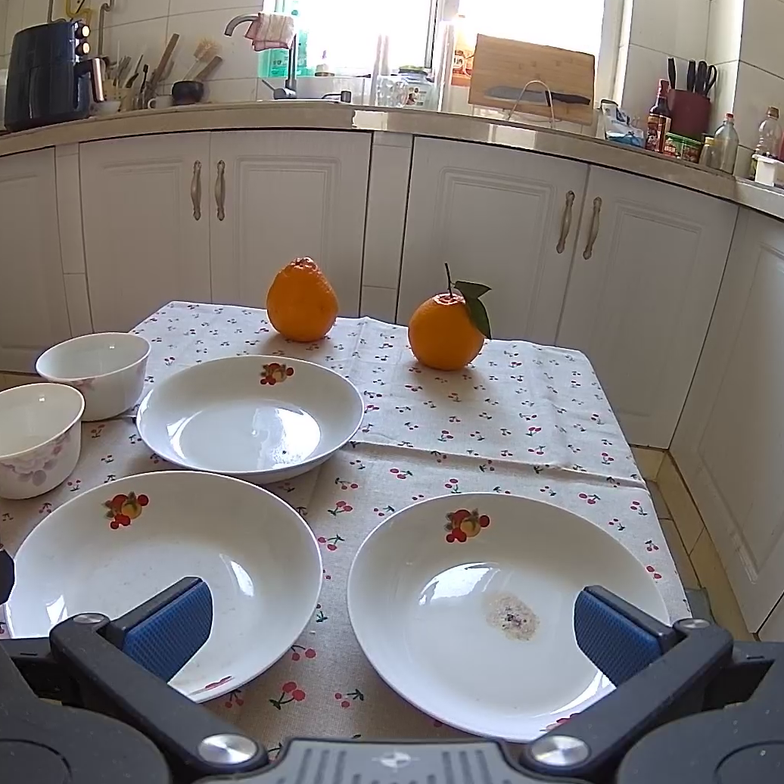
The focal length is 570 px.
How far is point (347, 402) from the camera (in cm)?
46.6
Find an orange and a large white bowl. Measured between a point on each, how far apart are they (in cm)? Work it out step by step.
Orange: at (302, 304), depth ≈ 59.9 cm
Large white bowl: at (462, 591), depth ≈ 32.9 cm
Gap in the image plane ≈ 28.5 cm
Depth gap = 59.9 - 32.9 = 27.0 cm
Distance = sqrt(gap in the image plane^2 + depth gap^2) = sqrt(28.5^2 + 27.0^2) = 39.3 cm
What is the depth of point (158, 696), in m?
0.065
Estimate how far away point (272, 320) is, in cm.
62.1
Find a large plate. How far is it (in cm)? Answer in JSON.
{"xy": [130, 536], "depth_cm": 33.2}
